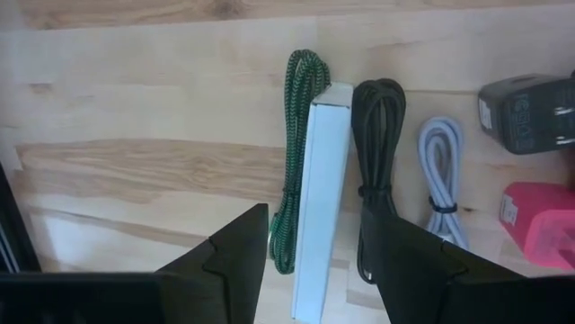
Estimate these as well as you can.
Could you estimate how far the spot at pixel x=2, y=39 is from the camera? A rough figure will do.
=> 0.26 m
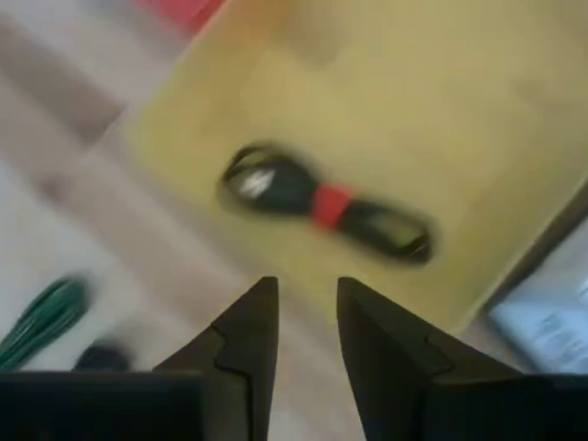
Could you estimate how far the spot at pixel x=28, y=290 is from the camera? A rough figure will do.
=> 0.25 m
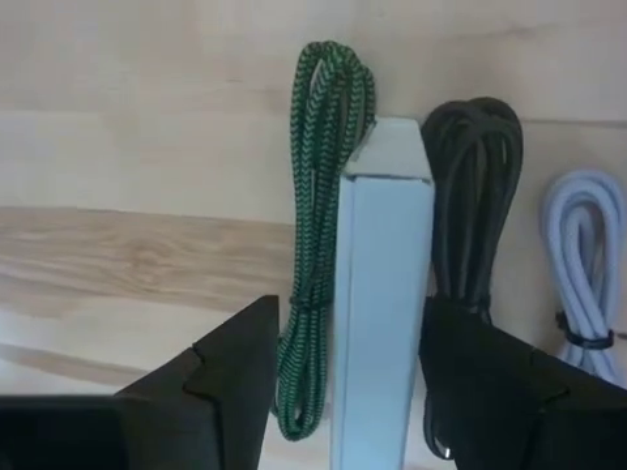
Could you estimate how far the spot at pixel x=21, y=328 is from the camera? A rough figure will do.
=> 0.24 m
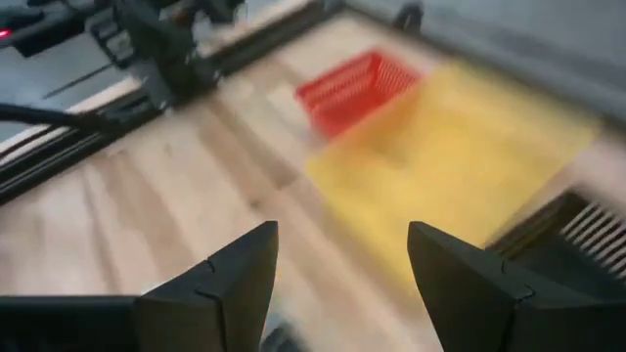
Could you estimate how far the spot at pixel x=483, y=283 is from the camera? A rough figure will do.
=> 0.07 m
